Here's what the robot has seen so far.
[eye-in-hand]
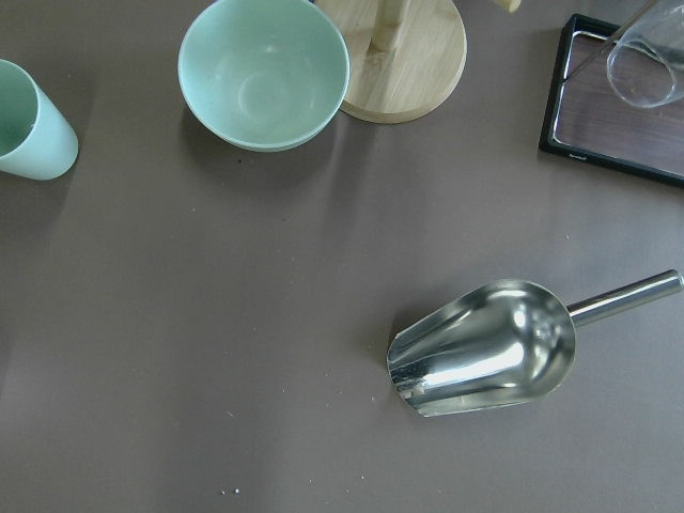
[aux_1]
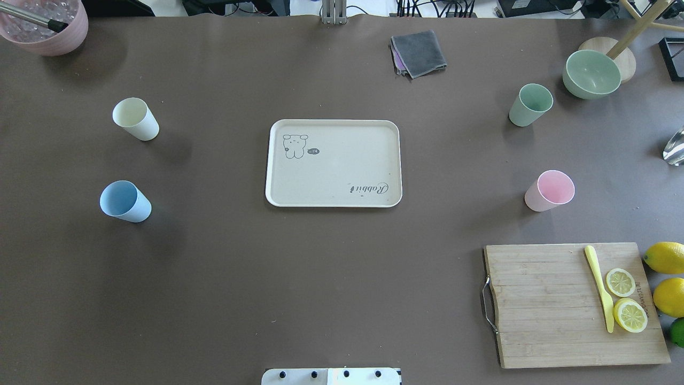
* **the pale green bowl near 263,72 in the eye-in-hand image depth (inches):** 17.6
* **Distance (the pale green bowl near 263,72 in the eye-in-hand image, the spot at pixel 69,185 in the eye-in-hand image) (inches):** 7.7
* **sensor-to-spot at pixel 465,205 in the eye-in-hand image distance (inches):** 17.7
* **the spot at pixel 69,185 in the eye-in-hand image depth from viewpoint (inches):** 16.9
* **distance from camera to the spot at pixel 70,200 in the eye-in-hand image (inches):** 16.8
